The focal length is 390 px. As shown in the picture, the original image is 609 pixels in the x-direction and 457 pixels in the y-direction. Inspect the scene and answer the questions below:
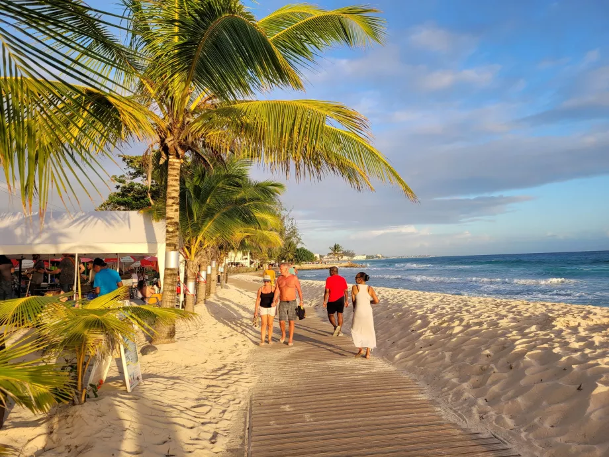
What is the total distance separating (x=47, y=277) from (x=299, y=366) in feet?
49.5

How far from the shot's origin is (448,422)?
3.85 meters

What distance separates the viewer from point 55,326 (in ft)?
10.3

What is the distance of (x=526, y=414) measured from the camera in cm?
377

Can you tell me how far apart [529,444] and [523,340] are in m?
2.57

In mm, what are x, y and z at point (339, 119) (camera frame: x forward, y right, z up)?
(5266, 476, 1463)

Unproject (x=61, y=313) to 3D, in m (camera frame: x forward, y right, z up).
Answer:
(3.21, -1.99, -0.70)

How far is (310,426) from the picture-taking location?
3822 millimetres

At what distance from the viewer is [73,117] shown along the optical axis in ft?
17.1

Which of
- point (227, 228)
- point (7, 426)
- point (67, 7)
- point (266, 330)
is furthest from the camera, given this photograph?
point (227, 228)

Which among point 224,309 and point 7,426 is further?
point 224,309

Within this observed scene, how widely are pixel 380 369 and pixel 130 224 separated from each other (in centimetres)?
838

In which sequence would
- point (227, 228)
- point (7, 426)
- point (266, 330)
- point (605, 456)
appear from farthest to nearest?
1. point (227, 228)
2. point (266, 330)
3. point (7, 426)
4. point (605, 456)

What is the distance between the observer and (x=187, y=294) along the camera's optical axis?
10.7m

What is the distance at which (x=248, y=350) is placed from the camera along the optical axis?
7.41 metres

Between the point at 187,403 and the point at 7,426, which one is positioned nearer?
the point at 7,426

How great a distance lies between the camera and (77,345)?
345cm

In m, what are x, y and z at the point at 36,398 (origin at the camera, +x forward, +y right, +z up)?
(2.36, -1.61, -1.02)

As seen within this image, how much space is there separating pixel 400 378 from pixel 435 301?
874 cm

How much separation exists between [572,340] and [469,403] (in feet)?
7.25

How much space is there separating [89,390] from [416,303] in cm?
988

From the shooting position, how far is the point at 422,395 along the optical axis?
185 inches

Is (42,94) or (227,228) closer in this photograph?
(42,94)
